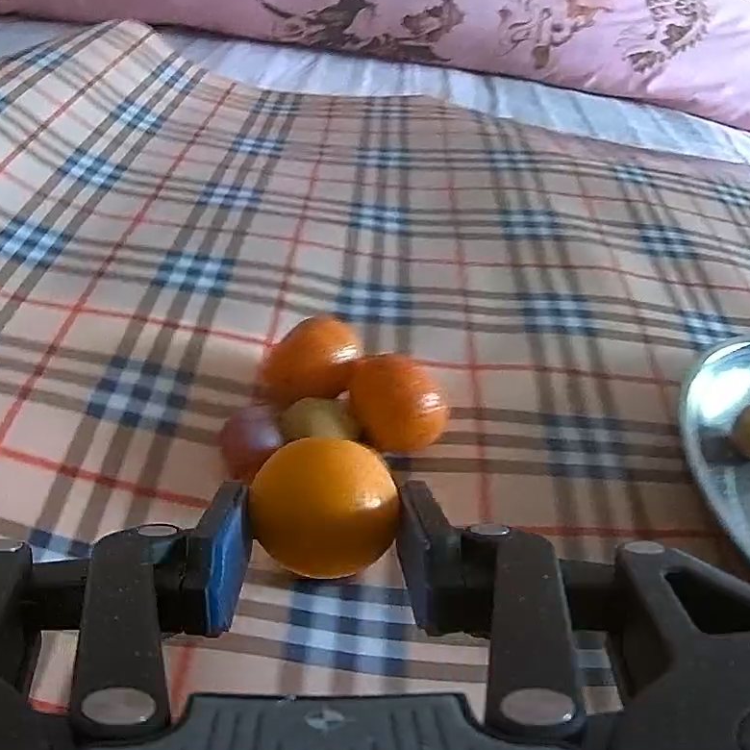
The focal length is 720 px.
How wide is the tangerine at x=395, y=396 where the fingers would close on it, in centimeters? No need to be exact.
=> About 3 cm.
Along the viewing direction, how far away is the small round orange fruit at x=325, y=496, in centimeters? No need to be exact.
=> About 14 cm.
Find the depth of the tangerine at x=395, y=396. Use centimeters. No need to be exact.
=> About 28 cm.
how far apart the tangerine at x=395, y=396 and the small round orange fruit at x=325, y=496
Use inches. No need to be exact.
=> About 6 in.
